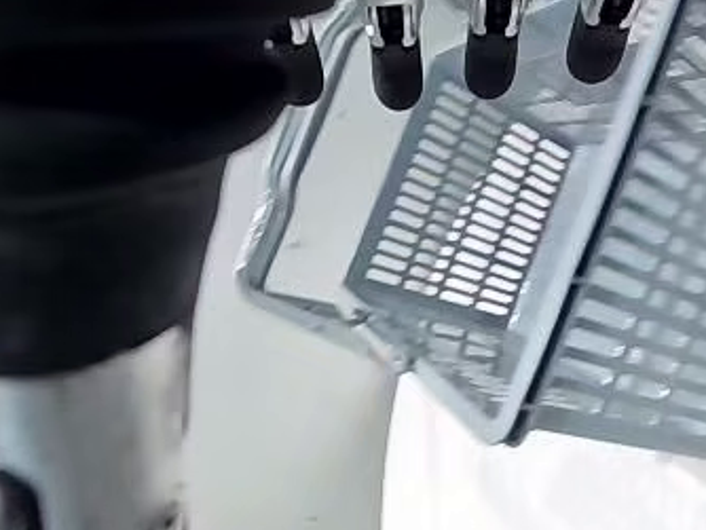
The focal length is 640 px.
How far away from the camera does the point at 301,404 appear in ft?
2.898

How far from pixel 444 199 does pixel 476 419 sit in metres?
0.312

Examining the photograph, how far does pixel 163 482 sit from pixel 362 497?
894 mm

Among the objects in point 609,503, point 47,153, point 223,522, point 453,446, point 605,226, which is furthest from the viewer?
point 223,522

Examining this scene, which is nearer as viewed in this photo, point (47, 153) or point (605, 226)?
point (47, 153)

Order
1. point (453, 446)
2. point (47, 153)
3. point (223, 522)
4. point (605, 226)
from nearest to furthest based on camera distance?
point (47, 153) < point (605, 226) < point (453, 446) < point (223, 522)

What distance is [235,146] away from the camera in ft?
0.215

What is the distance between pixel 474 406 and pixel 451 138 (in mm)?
324

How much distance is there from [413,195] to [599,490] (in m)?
0.282

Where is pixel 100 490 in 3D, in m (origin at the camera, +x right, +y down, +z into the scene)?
(-0.027, 0.024, 0.072)

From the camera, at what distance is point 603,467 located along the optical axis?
1.541 feet

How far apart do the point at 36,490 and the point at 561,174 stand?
58.5 cm

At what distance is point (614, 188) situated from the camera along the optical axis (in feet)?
0.956

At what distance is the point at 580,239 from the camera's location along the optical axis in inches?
11.60

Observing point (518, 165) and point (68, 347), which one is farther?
point (518, 165)

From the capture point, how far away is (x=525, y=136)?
59.8 cm

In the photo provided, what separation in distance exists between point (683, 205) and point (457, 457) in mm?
381

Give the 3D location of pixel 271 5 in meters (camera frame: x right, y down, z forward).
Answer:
(-0.008, -0.026, 0.061)

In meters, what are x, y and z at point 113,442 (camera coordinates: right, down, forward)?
(-0.025, 0.018, 0.071)

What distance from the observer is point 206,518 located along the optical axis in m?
0.871

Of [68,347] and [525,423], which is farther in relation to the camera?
[525,423]

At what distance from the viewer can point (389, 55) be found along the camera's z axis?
0.184 metres

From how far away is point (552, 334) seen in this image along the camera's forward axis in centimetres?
30.2
